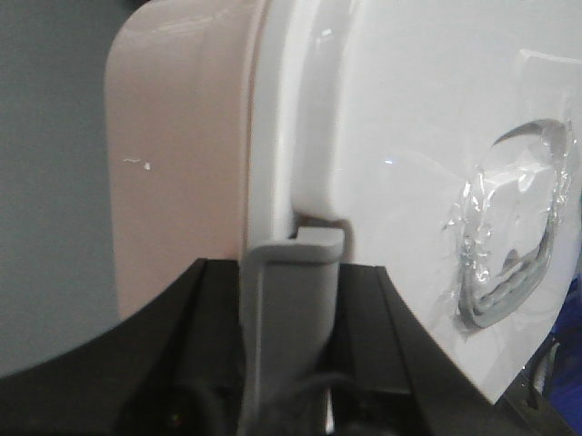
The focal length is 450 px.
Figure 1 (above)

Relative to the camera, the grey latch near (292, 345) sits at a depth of 0.096 m.
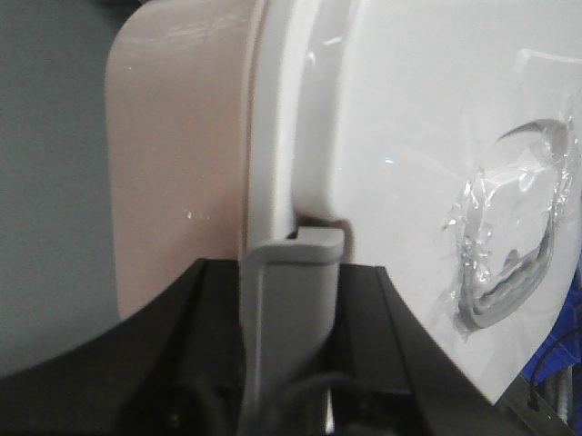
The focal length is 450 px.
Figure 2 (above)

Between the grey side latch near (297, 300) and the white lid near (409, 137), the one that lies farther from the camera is the white lid.
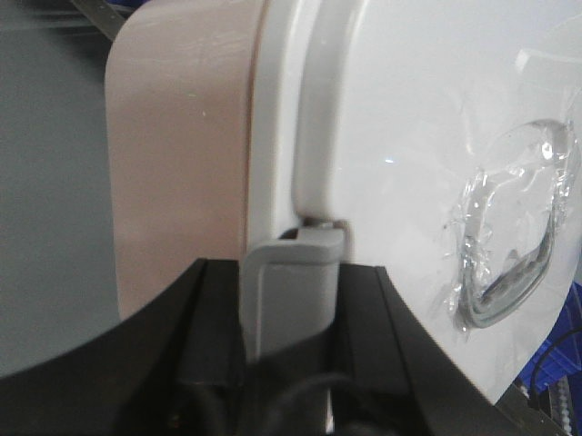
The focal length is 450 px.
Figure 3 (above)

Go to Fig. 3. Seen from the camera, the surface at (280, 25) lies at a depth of 0.095 m.
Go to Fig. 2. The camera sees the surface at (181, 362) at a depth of 0.075 m.
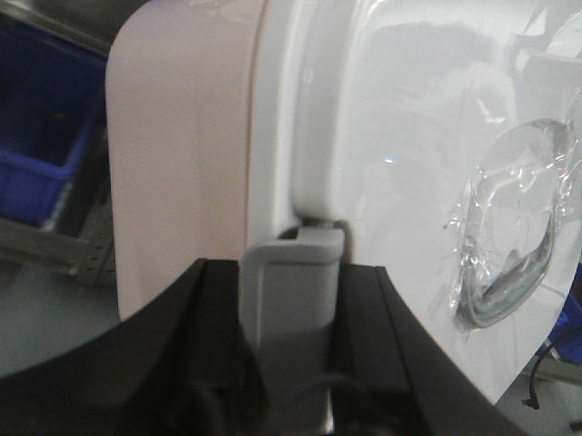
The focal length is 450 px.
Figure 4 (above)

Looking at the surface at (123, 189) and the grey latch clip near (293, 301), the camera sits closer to the grey latch clip near (293, 301).
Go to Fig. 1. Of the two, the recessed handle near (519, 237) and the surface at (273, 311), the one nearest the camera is the surface at (273, 311).
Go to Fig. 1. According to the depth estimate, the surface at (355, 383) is 0.073 m from the camera.
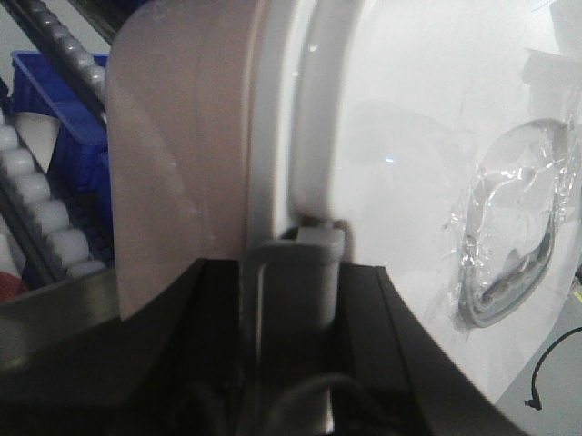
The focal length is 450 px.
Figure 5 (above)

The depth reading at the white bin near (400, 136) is 0.124 m.
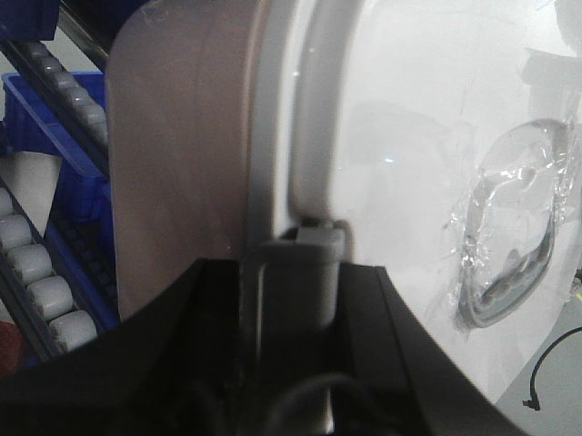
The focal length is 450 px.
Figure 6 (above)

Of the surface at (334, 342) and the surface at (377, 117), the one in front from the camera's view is the surface at (334, 342).
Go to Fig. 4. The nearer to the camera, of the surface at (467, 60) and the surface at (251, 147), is the surface at (251, 147).
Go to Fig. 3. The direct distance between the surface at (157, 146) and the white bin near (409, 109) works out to 0.070 m.
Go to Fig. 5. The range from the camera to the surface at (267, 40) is 0.099 m.
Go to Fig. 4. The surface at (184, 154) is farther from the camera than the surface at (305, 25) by 0.022 m.
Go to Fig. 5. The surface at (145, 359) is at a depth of 0.069 m.
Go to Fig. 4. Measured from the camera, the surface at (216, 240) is 0.132 m away.
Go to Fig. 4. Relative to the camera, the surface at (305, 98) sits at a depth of 0.110 m.
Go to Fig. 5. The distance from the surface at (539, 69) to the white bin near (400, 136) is 0.091 m.
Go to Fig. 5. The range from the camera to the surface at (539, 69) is 0.175 m.
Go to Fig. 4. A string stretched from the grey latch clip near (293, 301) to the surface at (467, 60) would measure 0.109 m.
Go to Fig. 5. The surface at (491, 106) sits 0.157 m from the camera.
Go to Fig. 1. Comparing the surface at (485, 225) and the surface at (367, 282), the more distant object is the surface at (485, 225).
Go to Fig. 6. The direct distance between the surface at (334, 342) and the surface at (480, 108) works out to 0.102 m.
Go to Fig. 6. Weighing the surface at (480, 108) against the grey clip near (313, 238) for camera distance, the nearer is the grey clip near (313, 238).
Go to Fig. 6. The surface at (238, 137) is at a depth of 0.107 m.
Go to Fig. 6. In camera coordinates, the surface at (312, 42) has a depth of 0.102 m.
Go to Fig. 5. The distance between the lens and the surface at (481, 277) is 0.199 m.
